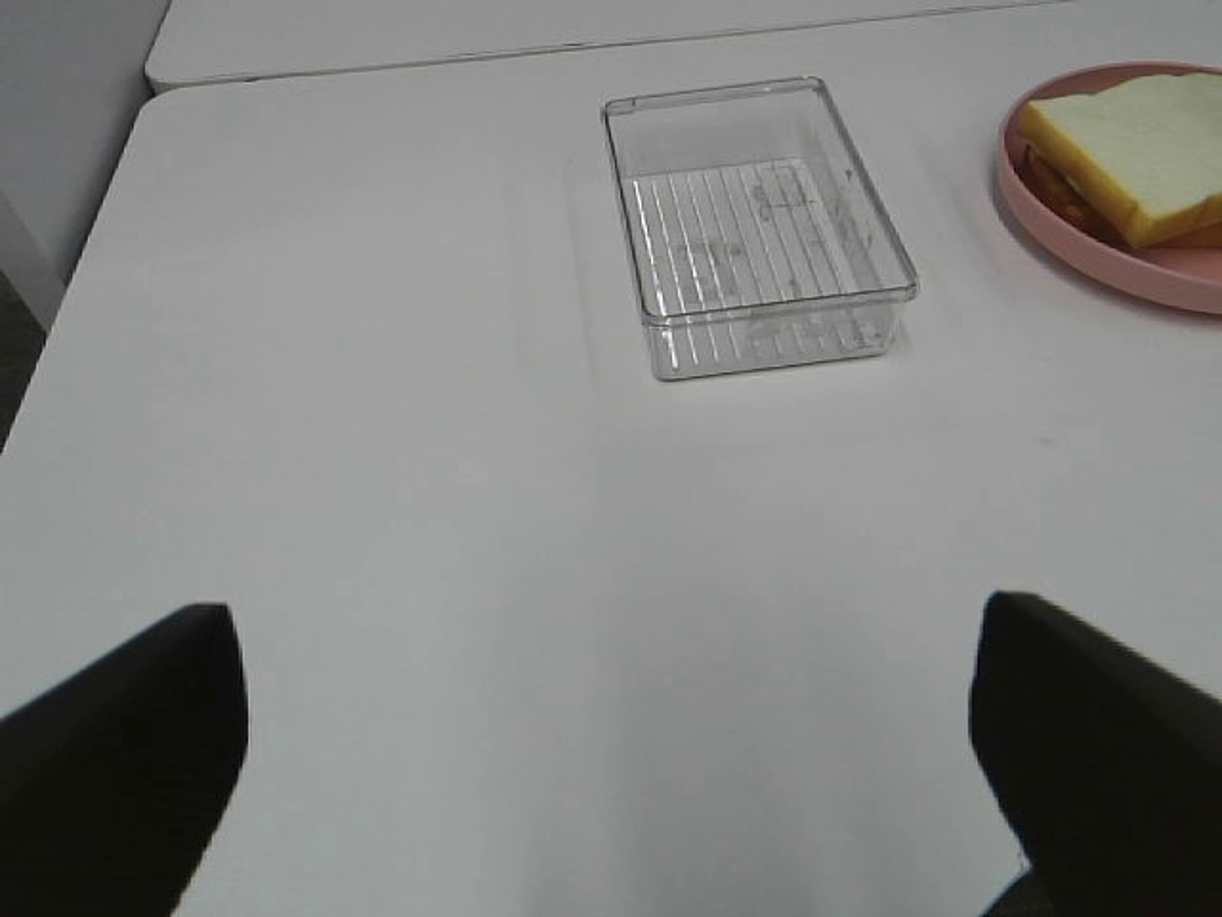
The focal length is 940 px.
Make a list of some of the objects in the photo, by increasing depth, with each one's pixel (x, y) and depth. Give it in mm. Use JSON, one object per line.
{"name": "pink plate", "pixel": [1179, 277], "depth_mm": 471}
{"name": "sandwich", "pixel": [1135, 163], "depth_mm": 517}

